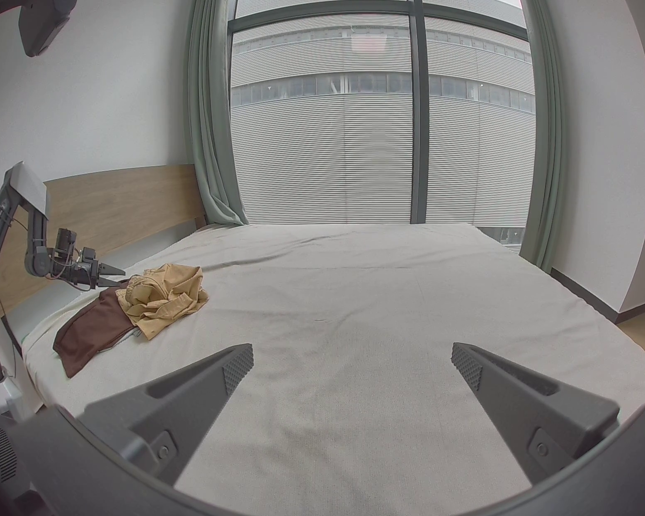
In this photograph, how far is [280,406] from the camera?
1.100 feet

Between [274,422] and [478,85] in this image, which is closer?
[274,422]

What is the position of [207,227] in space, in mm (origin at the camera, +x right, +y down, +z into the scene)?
(-846, -209, 1478)

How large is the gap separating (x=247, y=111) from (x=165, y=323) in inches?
57.41

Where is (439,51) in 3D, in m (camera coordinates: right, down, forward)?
(0.738, -1.374, 0.908)

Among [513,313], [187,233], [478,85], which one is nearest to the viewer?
[513,313]

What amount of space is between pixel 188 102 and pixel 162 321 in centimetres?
151.7

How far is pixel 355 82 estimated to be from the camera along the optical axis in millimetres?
1167

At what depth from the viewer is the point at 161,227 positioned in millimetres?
1164

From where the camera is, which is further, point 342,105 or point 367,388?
point 342,105

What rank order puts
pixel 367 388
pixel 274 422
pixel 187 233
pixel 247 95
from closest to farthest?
pixel 274 422
pixel 367 388
pixel 247 95
pixel 187 233

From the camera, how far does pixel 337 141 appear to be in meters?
1.340

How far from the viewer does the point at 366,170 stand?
139.0 centimetres

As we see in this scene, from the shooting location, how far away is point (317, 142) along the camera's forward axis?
135.5 centimetres

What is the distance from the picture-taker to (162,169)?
1.138 metres

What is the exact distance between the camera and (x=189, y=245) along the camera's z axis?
1.145 m

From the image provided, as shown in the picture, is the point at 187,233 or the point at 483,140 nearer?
the point at 483,140

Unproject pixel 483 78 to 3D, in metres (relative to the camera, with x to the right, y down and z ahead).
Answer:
(1.065, -1.219, 0.904)

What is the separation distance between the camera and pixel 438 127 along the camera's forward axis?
3.654 ft

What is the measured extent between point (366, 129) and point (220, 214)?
1174 millimetres

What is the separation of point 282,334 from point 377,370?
235 millimetres

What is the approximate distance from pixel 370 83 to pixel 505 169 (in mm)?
1145

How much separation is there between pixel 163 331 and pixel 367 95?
1638 mm
